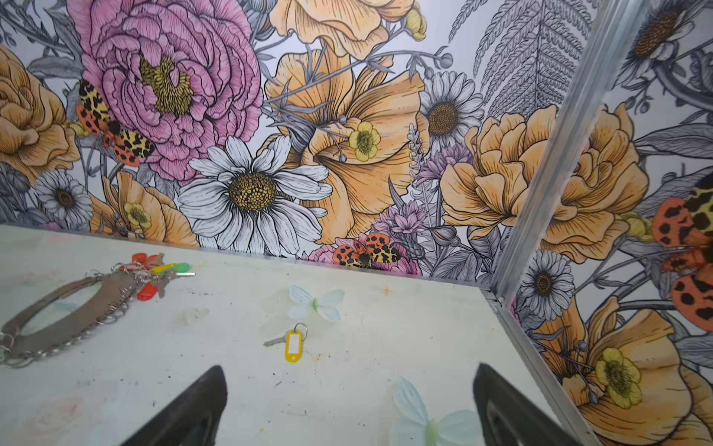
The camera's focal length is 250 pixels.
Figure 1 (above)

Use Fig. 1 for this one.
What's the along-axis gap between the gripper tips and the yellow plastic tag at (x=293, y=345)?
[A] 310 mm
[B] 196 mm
[B] 196 mm

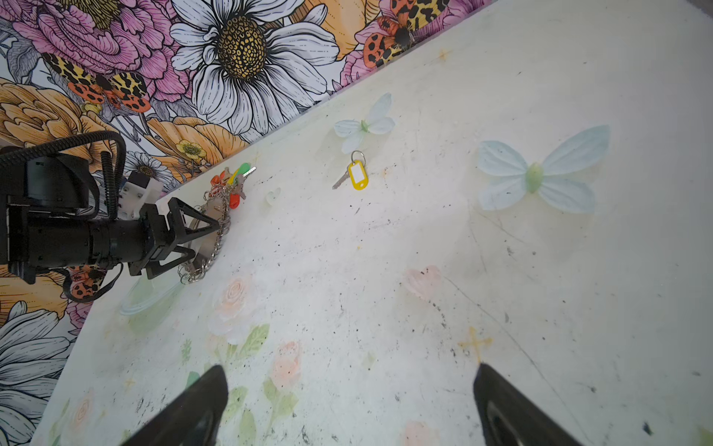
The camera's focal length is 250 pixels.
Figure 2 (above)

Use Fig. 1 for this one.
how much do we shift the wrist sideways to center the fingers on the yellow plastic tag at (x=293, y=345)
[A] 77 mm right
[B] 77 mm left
[B] 77 mm left

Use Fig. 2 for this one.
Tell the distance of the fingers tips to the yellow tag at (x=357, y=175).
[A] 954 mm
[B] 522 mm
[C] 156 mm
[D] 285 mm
[D] 285 mm

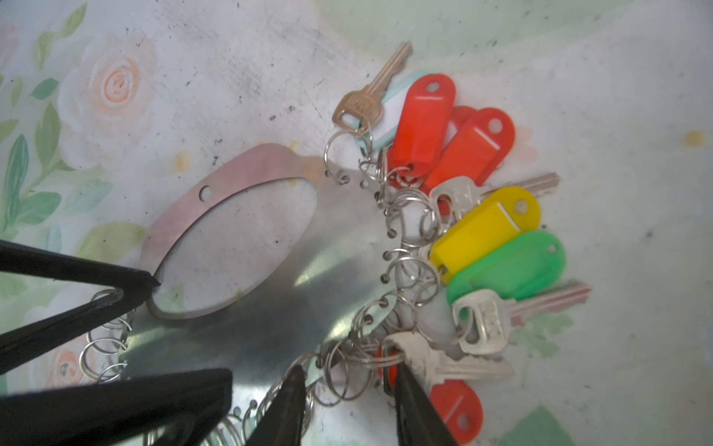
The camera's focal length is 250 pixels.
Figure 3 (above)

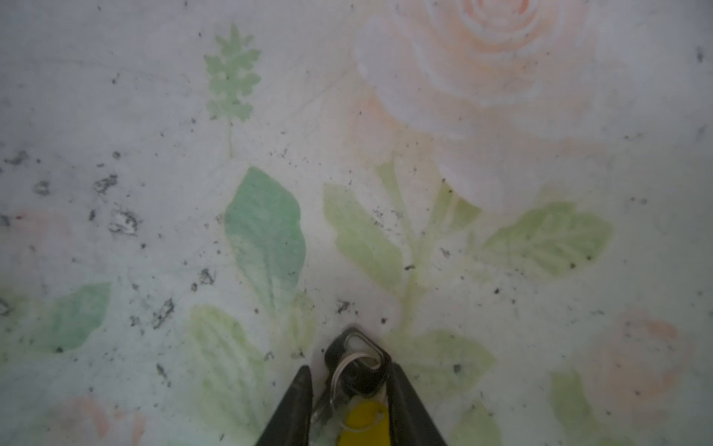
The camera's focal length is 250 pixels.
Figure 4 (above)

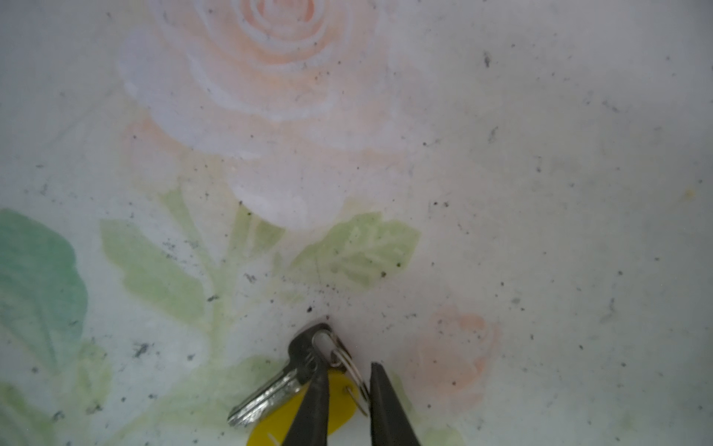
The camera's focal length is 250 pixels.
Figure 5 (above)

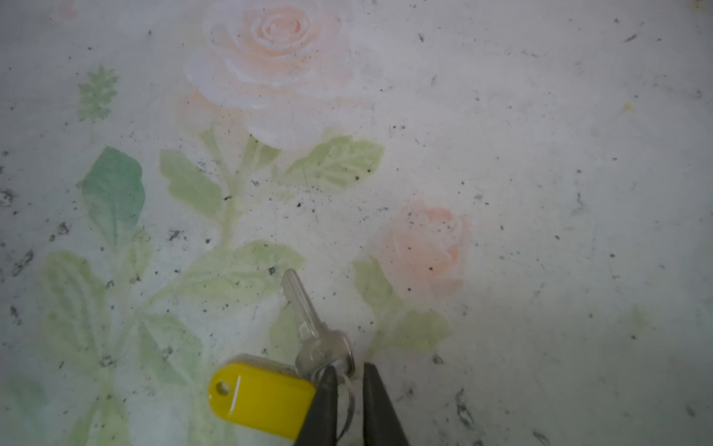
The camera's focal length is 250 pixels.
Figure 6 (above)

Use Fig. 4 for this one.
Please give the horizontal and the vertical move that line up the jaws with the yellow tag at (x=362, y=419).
6 mm right; 17 mm down.

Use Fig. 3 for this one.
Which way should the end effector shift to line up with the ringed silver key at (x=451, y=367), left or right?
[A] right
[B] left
[A] right

